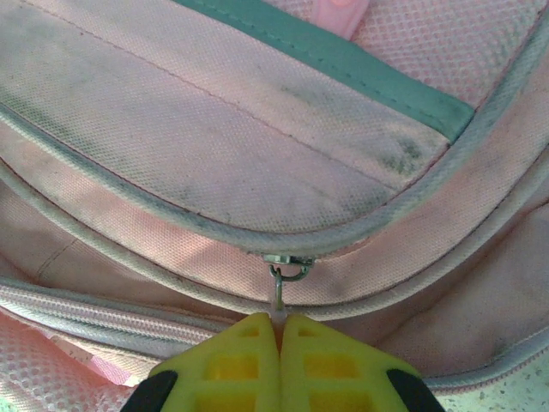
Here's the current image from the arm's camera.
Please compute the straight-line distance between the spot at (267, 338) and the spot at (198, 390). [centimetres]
2.1 cm
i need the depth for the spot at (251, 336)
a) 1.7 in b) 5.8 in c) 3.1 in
c)
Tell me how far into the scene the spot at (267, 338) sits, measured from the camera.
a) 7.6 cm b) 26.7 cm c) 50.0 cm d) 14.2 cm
a)
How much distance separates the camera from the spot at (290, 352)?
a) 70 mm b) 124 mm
a)
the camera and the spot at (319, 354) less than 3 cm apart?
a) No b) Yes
a)
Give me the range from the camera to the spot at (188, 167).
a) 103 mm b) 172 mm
a)
